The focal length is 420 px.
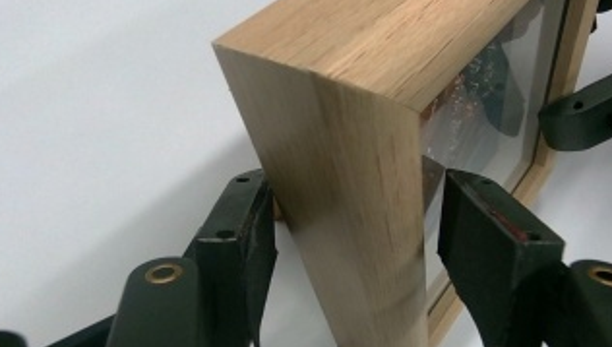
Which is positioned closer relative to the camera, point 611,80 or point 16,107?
point 611,80

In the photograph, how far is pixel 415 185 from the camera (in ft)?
0.211

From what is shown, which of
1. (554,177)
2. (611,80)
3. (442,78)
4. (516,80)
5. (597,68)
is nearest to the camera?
(442,78)

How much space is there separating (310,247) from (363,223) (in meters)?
0.023

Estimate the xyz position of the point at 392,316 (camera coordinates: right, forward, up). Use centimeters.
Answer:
(1.8, 8.7, -3.0)

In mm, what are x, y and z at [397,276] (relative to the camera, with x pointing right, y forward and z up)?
(17, 78, -19)

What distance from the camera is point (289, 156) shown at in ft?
0.217

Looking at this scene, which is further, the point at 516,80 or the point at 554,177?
the point at 554,177

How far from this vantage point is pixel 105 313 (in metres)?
0.145

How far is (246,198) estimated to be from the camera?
0.086m

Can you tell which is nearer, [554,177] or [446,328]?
[446,328]

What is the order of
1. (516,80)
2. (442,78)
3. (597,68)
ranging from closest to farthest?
(442,78) < (516,80) < (597,68)

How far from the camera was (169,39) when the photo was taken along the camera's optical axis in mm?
215

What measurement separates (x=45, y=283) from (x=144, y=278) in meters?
0.106

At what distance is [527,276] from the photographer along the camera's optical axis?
0.067 metres

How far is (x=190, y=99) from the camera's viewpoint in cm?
19.7

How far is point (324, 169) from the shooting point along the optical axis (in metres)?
0.062

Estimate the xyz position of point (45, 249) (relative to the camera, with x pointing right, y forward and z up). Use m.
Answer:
(-0.095, 0.154, -0.028)

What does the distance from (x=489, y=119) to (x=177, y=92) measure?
14.4 centimetres

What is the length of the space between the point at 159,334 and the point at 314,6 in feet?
0.164

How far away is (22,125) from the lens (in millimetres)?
180

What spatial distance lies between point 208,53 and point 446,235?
0.163 meters

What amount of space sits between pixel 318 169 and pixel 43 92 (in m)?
0.177
